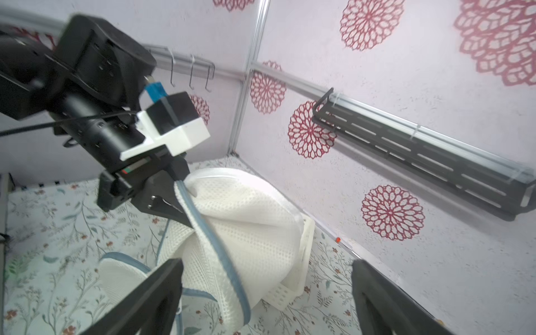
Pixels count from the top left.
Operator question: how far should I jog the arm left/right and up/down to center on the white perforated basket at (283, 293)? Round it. 4 centimetres right and 32 centimetres down in the tool frame.
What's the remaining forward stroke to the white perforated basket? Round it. Estimated 18 centimetres.
